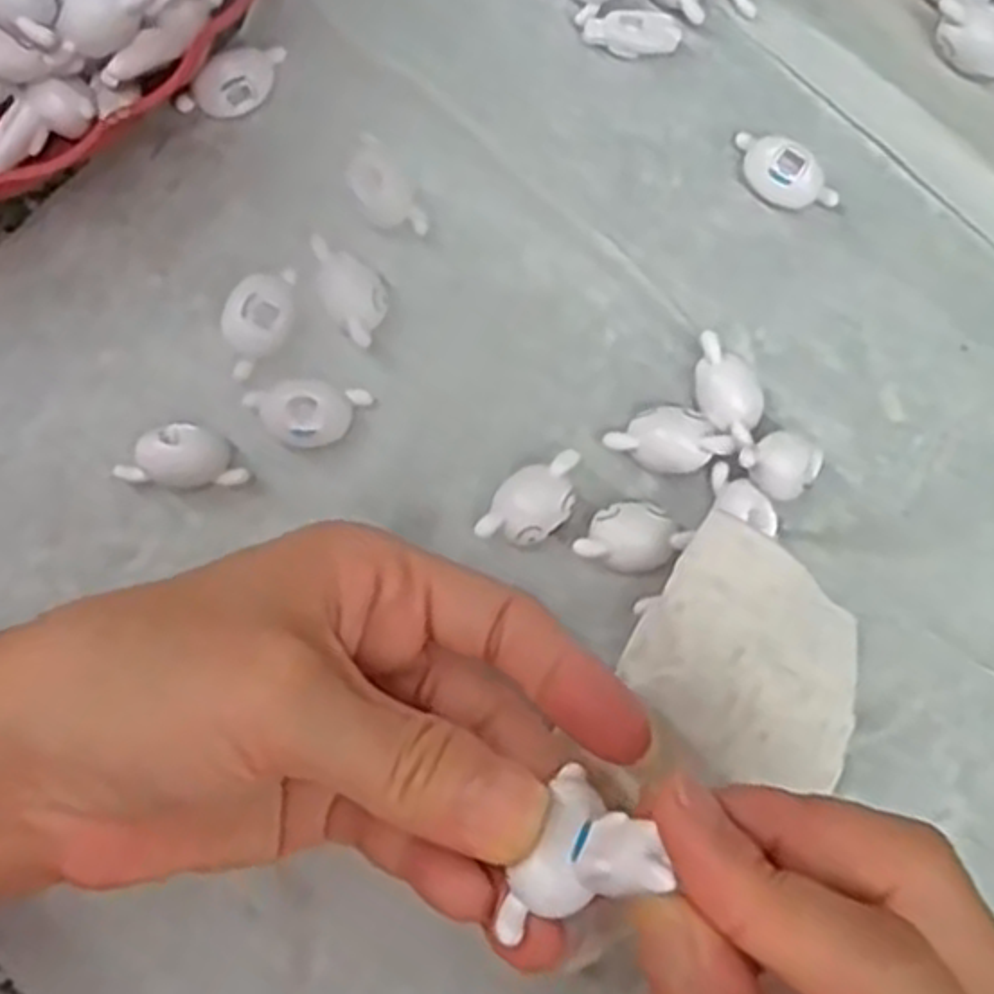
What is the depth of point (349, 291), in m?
0.30
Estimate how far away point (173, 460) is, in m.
0.29
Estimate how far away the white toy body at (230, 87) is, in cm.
32.4
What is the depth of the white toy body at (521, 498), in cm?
30.1
